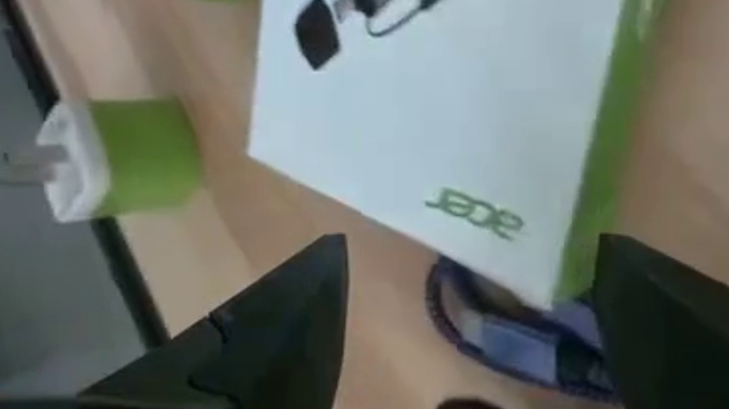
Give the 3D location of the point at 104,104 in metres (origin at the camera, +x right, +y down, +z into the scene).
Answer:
(-0.082, -0.032, 0.211)

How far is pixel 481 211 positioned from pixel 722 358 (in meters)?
0.053

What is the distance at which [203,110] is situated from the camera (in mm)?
217

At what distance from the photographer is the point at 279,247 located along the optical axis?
0.642 feet

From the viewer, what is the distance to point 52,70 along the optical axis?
0.989 ft

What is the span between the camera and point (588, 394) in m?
0.124

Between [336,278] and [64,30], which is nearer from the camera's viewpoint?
[336,278]

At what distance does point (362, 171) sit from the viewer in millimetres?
135

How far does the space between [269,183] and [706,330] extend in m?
0.142

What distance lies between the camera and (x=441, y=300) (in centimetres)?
14.9

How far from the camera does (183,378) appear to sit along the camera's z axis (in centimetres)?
6.3

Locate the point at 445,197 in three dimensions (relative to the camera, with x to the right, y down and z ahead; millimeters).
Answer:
(16, -1, 121)

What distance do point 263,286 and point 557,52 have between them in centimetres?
5.9

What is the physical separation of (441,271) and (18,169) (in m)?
0.135

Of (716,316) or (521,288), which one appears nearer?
(716,316)

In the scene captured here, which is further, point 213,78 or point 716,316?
point 213,78

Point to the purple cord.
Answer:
(509, 340)

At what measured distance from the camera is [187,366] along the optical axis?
2.58 inches
